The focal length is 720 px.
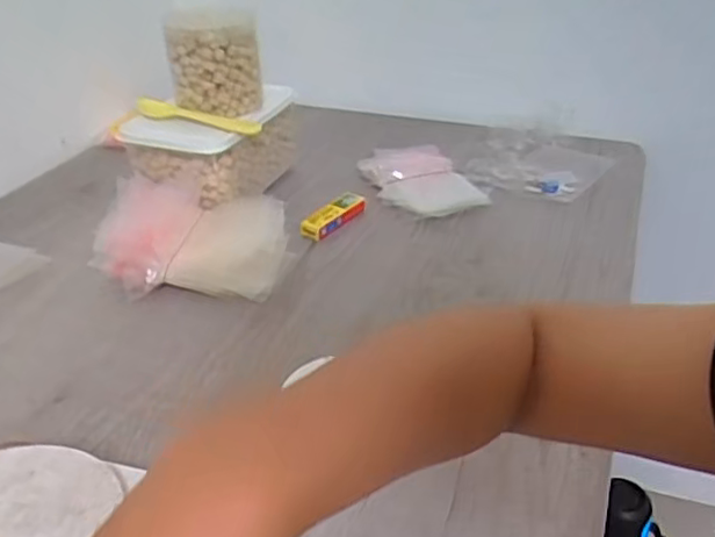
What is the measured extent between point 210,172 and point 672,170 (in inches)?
25.79

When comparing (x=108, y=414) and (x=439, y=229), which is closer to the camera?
(x=108, y=414)

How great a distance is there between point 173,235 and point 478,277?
301mm

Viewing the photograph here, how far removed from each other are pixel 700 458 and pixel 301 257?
48.0 cm

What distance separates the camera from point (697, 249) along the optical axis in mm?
1084

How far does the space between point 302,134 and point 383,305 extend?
12.28 inches

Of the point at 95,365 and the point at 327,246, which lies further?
the point at 327,246

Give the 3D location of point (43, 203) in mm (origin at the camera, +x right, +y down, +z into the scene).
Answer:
(-357, -73, 836)

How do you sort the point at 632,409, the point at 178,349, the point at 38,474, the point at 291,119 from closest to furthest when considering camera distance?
the point at 632,409, the point at 38,474, the point at 178,349, the point at 291,119

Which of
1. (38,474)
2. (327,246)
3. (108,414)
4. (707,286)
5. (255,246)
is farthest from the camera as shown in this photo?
(707,286)

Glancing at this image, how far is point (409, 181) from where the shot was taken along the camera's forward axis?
2.742 feet

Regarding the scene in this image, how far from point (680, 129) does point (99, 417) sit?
31.75 inches

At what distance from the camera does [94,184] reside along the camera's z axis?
0.878 m

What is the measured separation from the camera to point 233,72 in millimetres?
770

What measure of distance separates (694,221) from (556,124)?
267mm

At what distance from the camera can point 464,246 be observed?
29.67 inches

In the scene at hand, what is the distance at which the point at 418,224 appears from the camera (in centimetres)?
78.3

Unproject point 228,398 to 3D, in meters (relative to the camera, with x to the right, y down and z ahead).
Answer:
(-0.096, 0.096, 0.538)

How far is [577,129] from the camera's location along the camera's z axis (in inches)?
39.13

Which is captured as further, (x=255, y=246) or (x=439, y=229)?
(x=439, y=229)

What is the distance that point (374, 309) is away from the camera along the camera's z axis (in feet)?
2.182

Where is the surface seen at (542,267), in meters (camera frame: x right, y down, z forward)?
(0.195, -0.001, 0.747)

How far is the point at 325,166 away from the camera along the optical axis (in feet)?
3.033
